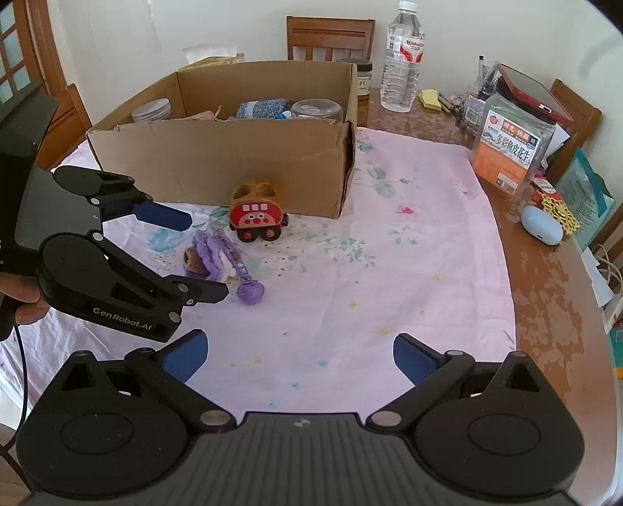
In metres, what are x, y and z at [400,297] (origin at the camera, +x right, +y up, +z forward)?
(0.079, -0.025, 0.223)

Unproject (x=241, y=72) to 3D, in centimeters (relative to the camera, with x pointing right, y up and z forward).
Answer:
(-9.0, 29.0, 35.7)

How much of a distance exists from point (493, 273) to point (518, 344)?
0.07 metres

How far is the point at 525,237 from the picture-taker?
0.871ft

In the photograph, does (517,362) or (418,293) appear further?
(418,293)

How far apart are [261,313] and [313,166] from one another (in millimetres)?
127

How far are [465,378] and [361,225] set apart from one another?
21.4 centimetres

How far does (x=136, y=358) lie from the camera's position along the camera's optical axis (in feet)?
0.25

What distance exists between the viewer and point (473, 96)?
1.215ft

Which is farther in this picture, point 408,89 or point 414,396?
point 408,89

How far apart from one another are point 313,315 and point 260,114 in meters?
0.29

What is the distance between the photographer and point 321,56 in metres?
1.06

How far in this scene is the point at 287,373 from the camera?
19.0 centimetres

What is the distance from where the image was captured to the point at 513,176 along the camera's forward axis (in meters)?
0.28

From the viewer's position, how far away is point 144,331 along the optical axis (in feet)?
0.44

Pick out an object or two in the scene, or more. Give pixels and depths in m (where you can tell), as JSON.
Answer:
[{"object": "red wooden toy car", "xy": [255, 216], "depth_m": 0.240}, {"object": "blue cloth", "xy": [265, 107], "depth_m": 0.362}, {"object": "blue oval case", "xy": [541, 224], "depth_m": 0.251}, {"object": "cardboard box", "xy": [234, 156], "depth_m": 0.236}, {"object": "water bottle", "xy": [403, 62]}, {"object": "plastic snack jar", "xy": [510, 140], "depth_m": 0.256}]

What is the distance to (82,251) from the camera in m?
0.12

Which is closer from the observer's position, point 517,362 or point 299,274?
point 517,362
